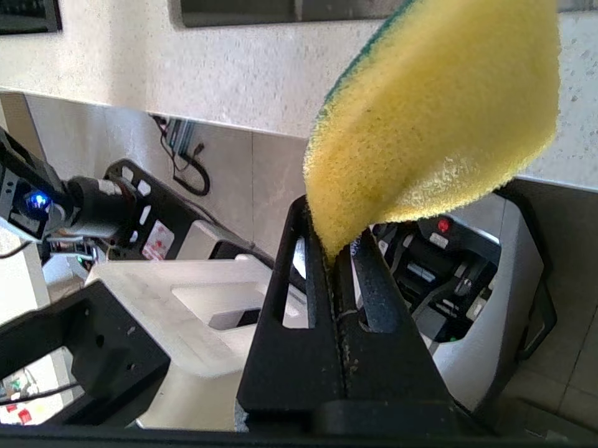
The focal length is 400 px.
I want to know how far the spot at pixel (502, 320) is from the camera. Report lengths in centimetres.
It's roughly 92.5 cm from the lens.
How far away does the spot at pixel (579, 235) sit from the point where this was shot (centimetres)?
100.0 cm or so.
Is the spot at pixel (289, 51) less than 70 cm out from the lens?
yes
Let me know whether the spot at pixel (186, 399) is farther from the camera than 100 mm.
yes
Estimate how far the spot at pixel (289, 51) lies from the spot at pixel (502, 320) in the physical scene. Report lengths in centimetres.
I'd say 82.4 cm.
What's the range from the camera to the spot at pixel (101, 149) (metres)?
About 2.345 m from the camera.
